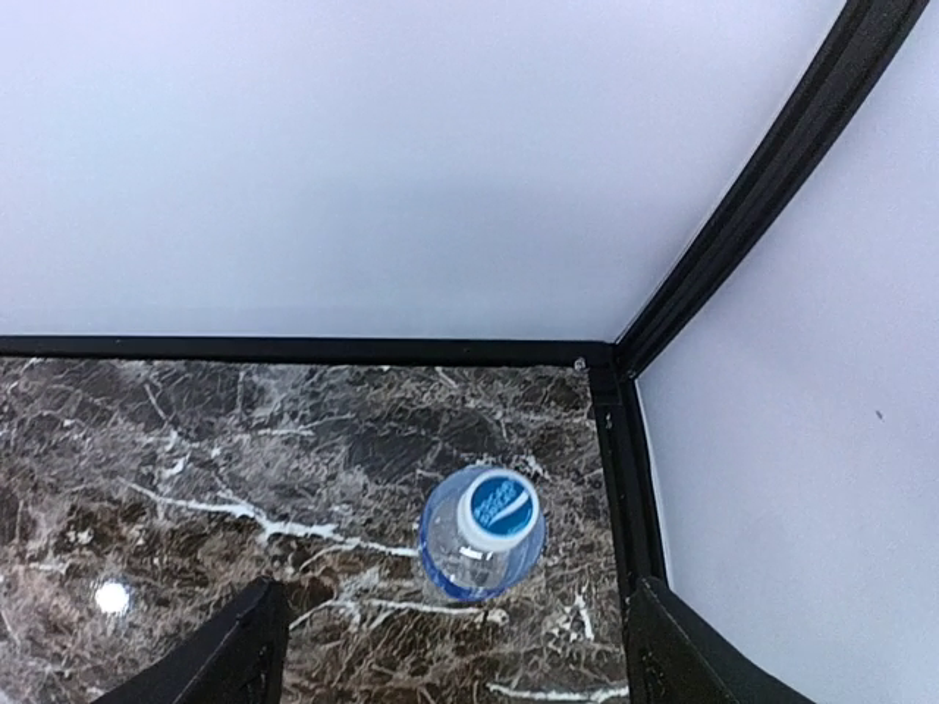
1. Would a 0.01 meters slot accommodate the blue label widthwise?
no
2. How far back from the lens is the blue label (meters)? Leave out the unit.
0.188
